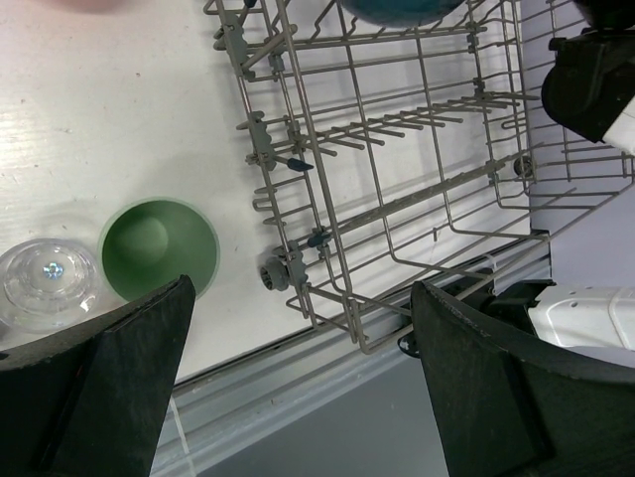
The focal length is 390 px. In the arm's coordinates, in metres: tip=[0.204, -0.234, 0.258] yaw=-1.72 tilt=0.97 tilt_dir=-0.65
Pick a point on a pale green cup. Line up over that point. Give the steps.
Pale green cup: at (160, 249)
Going straight down, the gripper lands at: (157, 243)
Error right in the image: about 0.003 m
Error up in the image: about -0.006 m
Image right, in the arm's axes = (cos(yaw), sin(yaw)) = (cos(-1.72), sin(-1.72)) = (-0.149, -0.989)
Image up, in the arm's axes = (-sin(yaw), cos(yaw)) = (0.989, -0.149)
Move = error right * image right + error up * image up = 0.003 * (-0.149, -0.989) + (-0.006) * (0.989, -0.149) = (-0.006, -0.002) m
Target = tip + move = (0.204, -0.234) + (-0.006, -0.002) = (0.198, -0.236) m
Length of the move = sqrt((-0.006)^2 + (-0.002)^2) = 0.006 m
Lined up to begin with (within 0.02 m)? 0.006 < 0.02, so yes
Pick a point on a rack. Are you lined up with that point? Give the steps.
Rack: at (397, 149)
Going straight down, the gripper lands at: (157, 243)
Error right in the image: about 0.290 m
Error up in the image: about 0.111 m
Image right, in the arm's axes = (cos(yaw), sin(yaw)) = (cos(-1.72), sin(-1.72)) = (-0.149, -0.989)
Image up, in the arm's axes = (-sin(yaw), cos(yaw)) = (0.989, -0.149)
Move = error right * image right + error up * image up = 0.290 * (-0.149, -0.989) + 0.111 * (0.989, -0.149) = (0.067, -0.303) m
Target = tip + move = (0.204, -0.234) + (0.067, -0.303) = (0.271, -0.537) m
Length of the move = sqrt(0.067^2 + (-0.303)^2) = 0.310 m
Lined up (within 0.02 m)? 0.310 >= 0.02, so no
